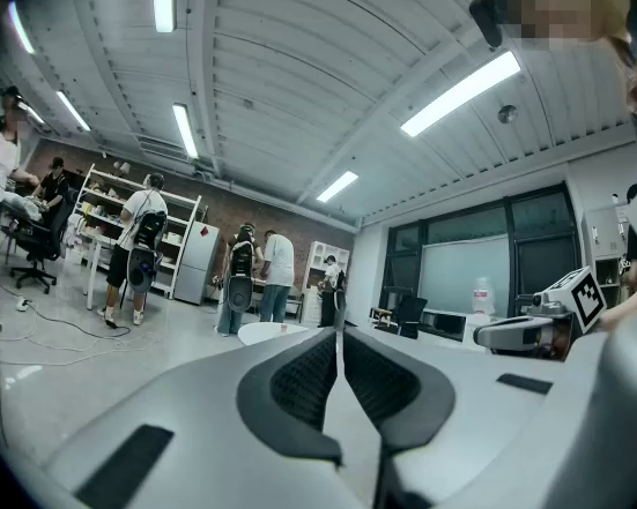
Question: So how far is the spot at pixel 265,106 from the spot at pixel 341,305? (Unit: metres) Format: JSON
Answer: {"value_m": 3.52}

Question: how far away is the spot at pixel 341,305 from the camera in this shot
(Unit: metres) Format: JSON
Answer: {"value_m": 3.41}

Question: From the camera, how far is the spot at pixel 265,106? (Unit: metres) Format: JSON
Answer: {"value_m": 1.77}

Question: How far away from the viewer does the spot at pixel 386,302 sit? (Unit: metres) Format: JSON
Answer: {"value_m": 3.79}

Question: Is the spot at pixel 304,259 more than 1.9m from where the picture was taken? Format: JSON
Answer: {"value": true}

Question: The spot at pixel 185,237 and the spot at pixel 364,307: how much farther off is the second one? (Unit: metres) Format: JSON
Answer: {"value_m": 1.12}

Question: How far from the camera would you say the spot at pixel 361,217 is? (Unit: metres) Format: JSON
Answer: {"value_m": 4.58}

